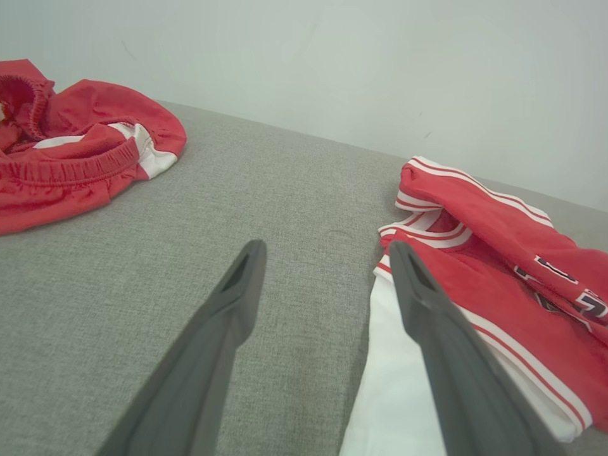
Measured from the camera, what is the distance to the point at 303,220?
25.6cm

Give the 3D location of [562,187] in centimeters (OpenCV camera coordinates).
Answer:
(60.6, -9.5, 67.5)

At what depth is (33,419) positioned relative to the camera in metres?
0.129

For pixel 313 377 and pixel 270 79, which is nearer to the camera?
pixel 313 377

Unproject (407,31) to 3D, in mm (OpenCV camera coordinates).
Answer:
(178, -339, 522)

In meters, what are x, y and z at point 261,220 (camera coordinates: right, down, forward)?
(-0.034, -0.006, 0.245)

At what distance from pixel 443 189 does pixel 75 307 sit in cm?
27.8

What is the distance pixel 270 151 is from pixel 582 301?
1.030ft

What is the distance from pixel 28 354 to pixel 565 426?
0.964ft

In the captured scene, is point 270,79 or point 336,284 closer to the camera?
point 336,284

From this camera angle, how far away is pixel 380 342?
18.0cm

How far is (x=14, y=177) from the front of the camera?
0.204m

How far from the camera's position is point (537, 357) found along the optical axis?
0.184 meters

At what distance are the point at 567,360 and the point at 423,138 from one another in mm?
519

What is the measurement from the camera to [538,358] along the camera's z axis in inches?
7.21

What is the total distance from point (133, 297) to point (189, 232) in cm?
6.1

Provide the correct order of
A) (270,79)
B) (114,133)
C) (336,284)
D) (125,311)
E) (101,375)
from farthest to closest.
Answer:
(270,79) → (114,133) → (336,284) → (125,311) → (101,375)

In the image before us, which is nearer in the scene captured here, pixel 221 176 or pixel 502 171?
pixel 221 176

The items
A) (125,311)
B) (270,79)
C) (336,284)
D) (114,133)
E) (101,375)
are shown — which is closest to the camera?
(101,375)

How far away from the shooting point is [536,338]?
0.196m

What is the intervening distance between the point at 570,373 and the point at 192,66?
25.85 inches

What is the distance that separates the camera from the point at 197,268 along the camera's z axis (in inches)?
7.90

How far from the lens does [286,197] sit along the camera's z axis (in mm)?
277
